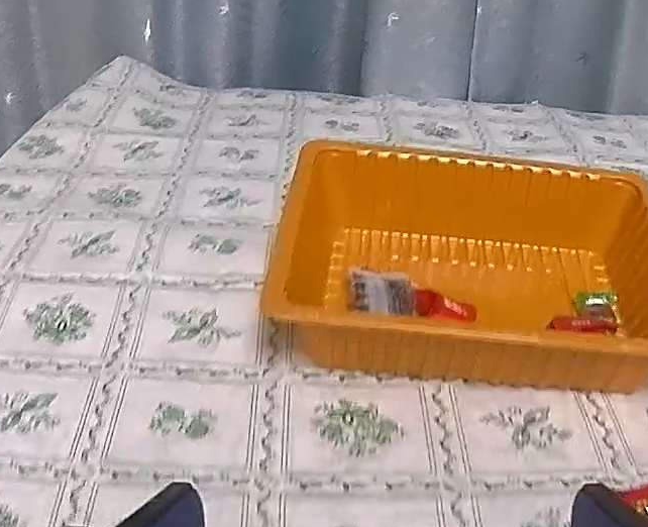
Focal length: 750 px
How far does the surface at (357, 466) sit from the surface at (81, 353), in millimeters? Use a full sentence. Taking depth into account, the surface at (81, 353) and the surface at (357, 466) are 197 mm apart.
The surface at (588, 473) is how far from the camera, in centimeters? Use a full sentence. From the lens, the surface at (588, 473) is about 39.9 cm away.
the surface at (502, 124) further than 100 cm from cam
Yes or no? No.
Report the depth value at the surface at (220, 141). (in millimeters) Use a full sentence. The z-distance from the camera to the surface at (220, 141) is 741 mm.
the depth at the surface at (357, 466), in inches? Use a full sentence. The distance between the lens and the surface at (357, 466) is 15.9 in.
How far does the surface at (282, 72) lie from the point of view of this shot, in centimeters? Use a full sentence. The camera sees the surface at (282, 72) at a depth of 94.4 cm.
